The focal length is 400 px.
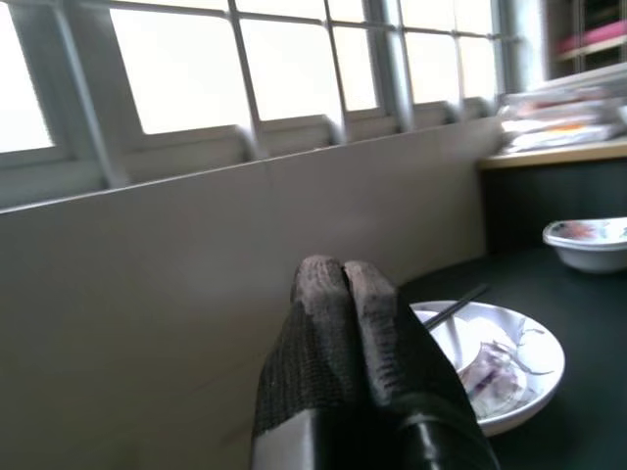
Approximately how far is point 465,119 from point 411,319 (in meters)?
0.93

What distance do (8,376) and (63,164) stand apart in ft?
0.69

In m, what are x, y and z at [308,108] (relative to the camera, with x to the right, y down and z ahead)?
(-0.014, -0.207, 0.645)

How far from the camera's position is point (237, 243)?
460 mm

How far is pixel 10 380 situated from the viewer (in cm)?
32.6

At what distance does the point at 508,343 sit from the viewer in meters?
0.39

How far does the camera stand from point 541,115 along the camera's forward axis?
0.82 meters

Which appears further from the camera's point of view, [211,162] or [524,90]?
[524,90]

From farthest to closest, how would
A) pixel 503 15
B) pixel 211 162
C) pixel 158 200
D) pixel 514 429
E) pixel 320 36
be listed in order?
1. pixel 503 15
2. pixel 320 36
3. pixel 211 162
4. pixel 158 200
5. pixel 514 429

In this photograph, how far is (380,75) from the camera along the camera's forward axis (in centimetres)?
75.8

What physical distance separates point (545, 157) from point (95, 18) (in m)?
0.76

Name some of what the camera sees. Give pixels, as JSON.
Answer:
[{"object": "bright window", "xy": [197, 69]}]

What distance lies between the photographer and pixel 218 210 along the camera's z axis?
1.457 feet

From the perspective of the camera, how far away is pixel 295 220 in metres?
0.51

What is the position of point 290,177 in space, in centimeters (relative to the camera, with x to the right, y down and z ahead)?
(-3.4, -7.4, 50.9)

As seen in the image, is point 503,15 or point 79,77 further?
point 503,15

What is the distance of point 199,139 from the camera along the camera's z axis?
513 mm

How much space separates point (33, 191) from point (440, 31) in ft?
2.65
